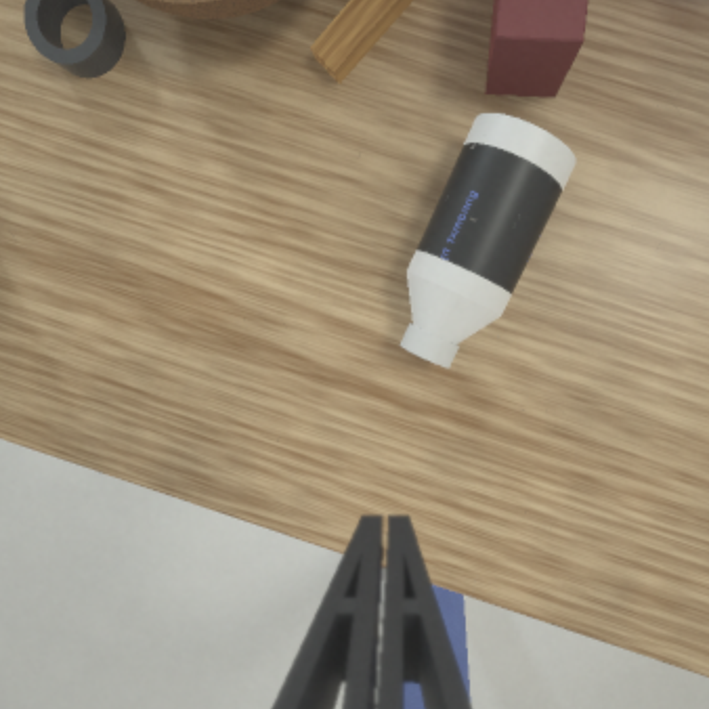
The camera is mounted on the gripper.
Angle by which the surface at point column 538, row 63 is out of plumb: 0 deg
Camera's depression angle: 80 deg
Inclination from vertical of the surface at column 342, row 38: 89 deg
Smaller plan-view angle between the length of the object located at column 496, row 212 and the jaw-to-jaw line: 65 deg
